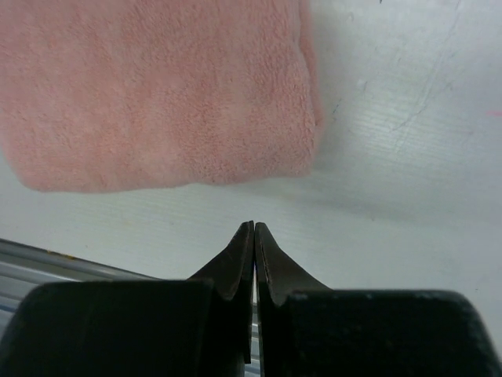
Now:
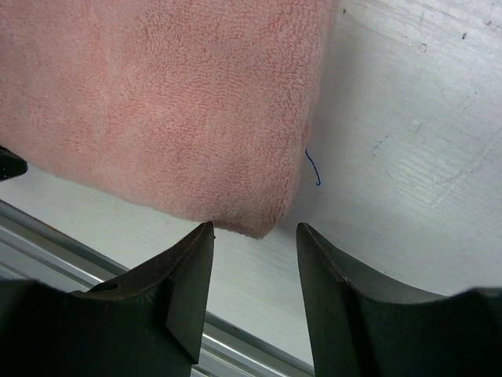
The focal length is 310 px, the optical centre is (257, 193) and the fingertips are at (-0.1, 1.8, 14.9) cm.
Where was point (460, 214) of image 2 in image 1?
[420, 151]
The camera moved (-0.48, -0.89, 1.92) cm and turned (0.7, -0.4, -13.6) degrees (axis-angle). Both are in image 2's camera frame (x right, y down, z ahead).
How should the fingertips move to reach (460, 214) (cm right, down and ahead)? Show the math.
Same point in image 1: (420, 151)
Lens distortion: small
With the camera's turn undone = (420, 151) rotated by (-0.7, 0.4, 13.6) degrees = (428, 195)
Shift in x = 428 - 460 = -32 px
Pixels from centre = 428 - 257 = 171 px
Depth = (focal length · move right - pixels from centre · move ahead) / shift = (310 · (-0.48) - 171 · 1.92) / (-32) = (-148.8 - 328.32) / (-32) = -477.12 / (-32) = 14.9 cm
Right of the camera = (x - centre x) · depth / focal length = (460 - 257) · 14.9 / 310 = 9.8 cm
Down from the camera = (y - centre y) · depth / focal length = (214 - 193) · 14.9 / 310 = 1.0 cm
Offset = (right, down, depth) - fingertips = (9.8, 1.0, 14.9) - (-0.1, 1.8, 14.9) = (9.9, -0.8, 0.0) cm
Is that point where the fingertips would close? no
